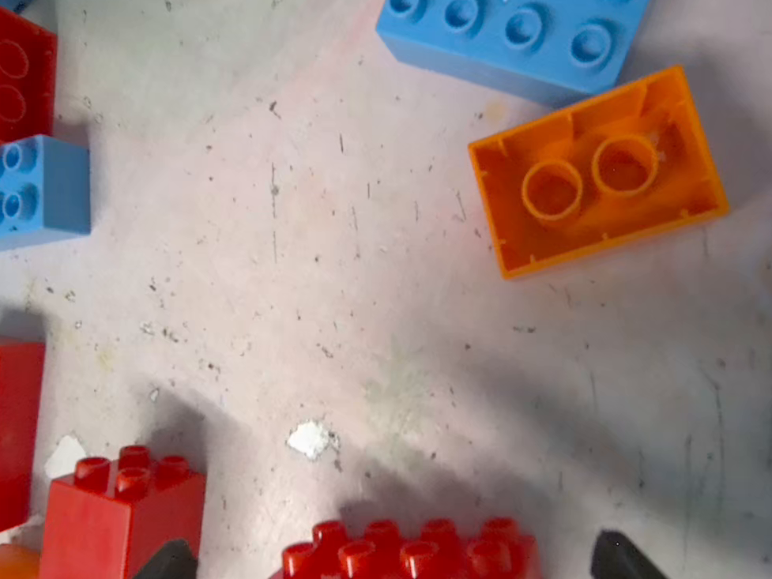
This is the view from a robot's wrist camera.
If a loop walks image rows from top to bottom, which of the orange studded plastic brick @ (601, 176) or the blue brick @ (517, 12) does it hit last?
the orange studded plastic brick
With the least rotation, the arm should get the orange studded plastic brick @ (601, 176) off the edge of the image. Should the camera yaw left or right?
left
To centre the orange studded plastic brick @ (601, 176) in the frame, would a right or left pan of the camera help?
right
